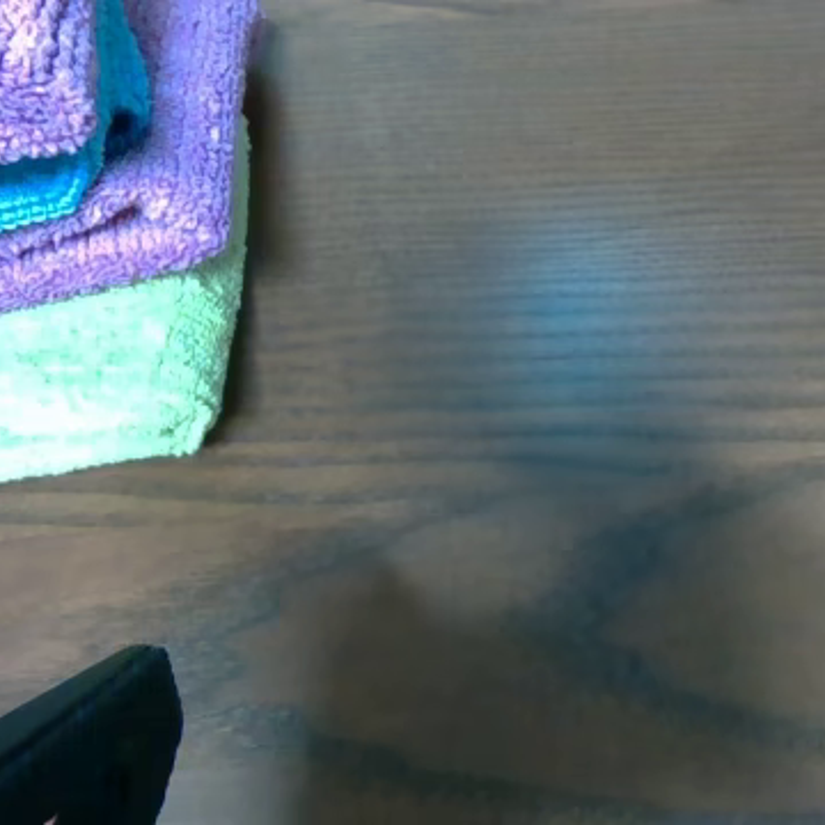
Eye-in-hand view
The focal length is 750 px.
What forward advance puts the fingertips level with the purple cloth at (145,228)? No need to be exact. about 4 inches
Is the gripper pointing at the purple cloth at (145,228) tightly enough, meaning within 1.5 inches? no
